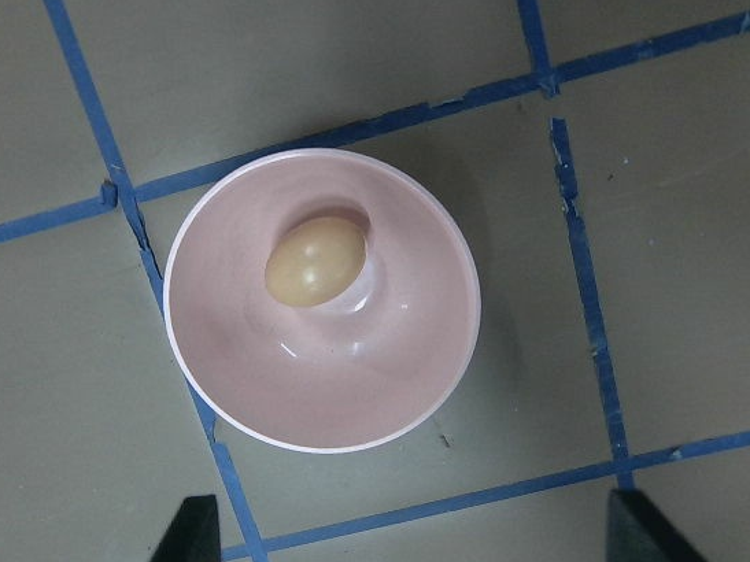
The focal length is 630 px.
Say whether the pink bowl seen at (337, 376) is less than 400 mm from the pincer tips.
yes
